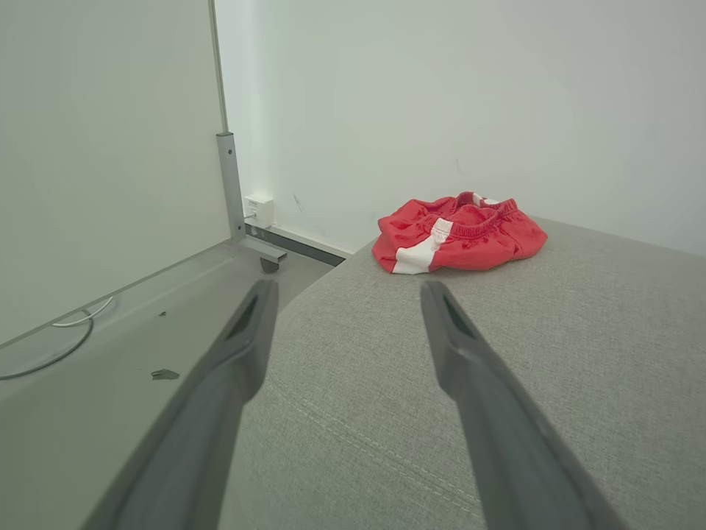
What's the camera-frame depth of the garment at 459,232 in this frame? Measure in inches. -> ~15.2 inches
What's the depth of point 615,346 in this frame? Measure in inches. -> ~11.3 inches
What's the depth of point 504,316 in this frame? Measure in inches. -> ~12.7 inches
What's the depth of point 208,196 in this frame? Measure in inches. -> ~35.7 inches
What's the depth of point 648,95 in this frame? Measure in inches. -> ~22.3 inches
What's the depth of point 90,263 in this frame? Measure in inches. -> ~27.9 inches
